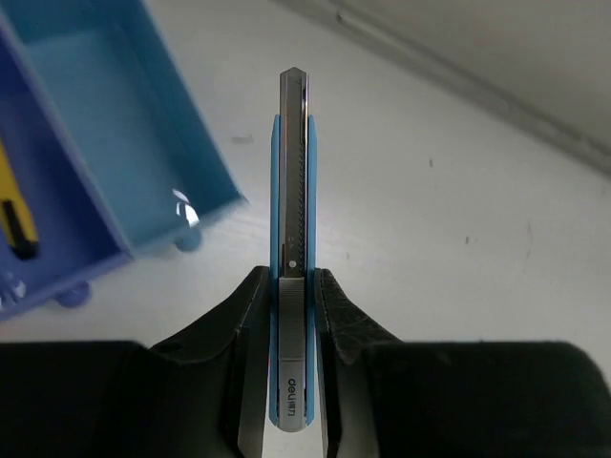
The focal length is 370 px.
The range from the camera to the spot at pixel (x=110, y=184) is 26.3cm.
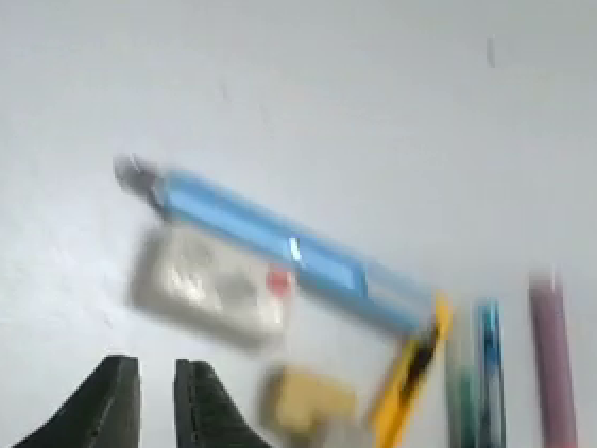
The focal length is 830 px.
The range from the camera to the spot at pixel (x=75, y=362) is 28.9cm.
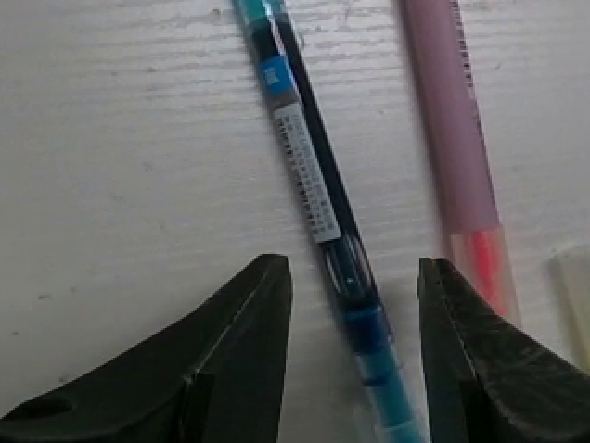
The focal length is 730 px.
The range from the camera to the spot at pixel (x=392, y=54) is 16.4cm.
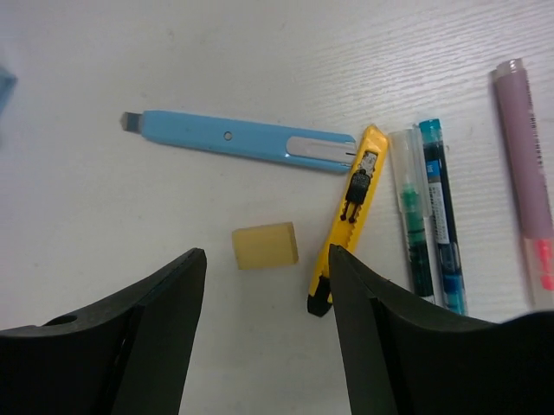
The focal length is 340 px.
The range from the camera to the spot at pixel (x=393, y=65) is 16.7cm.
